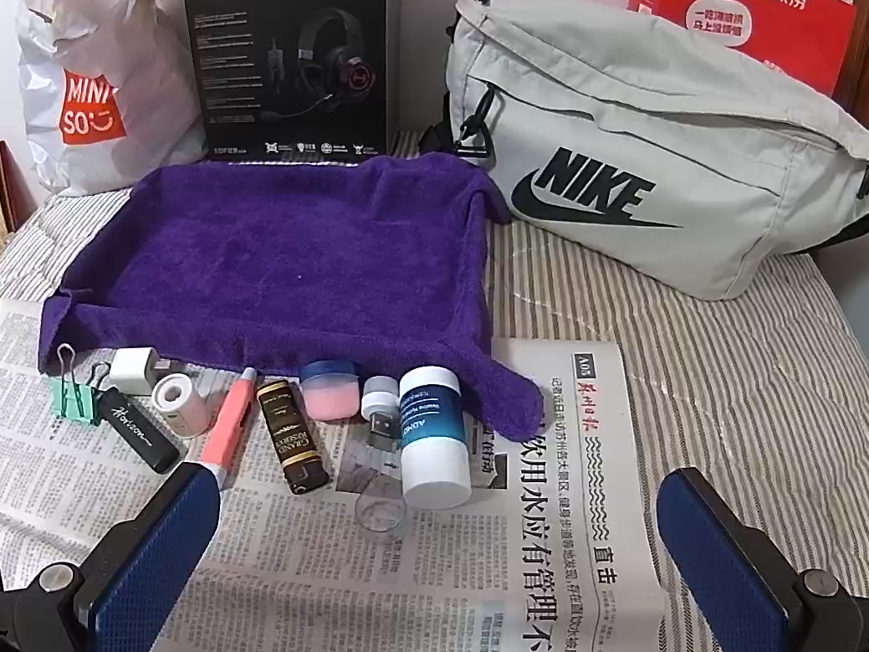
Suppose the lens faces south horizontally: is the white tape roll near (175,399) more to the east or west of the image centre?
East
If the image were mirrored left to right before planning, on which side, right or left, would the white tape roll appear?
Right
